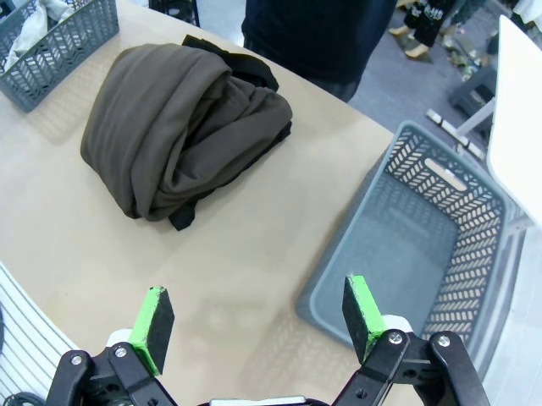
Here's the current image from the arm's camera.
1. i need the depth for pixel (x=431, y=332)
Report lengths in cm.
39.6 cm.
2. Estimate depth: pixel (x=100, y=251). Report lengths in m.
0.399 m.
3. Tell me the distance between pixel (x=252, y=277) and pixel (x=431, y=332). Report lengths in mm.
282 mm.
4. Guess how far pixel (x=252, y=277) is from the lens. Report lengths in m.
0.421 m.
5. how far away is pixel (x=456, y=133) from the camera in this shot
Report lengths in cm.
171.8 cm.
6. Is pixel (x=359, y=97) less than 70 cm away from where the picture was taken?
No.
